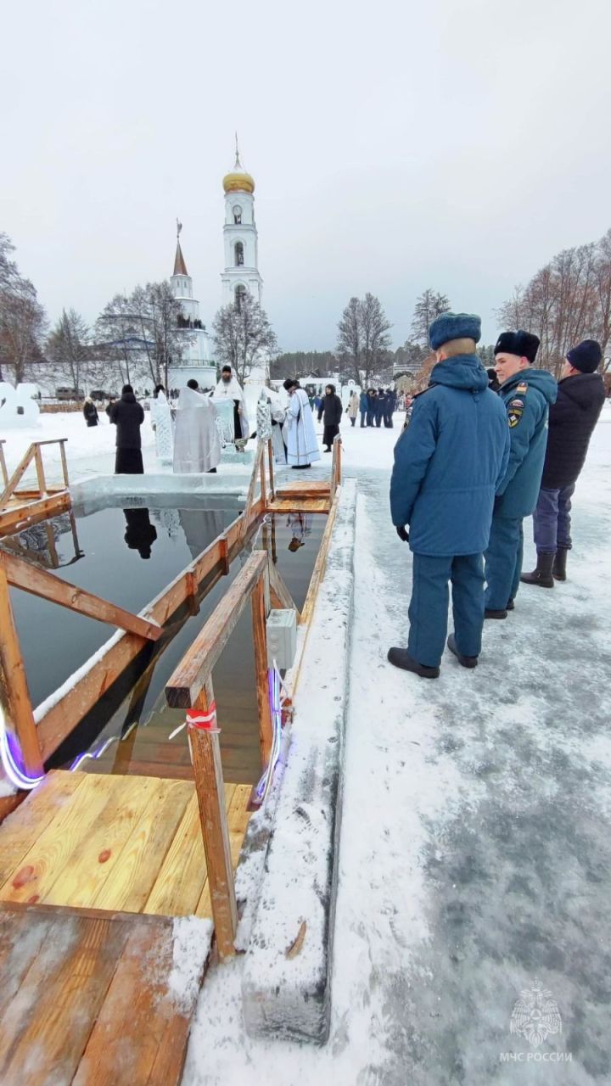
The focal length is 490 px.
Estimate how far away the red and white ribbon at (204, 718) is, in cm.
114.8
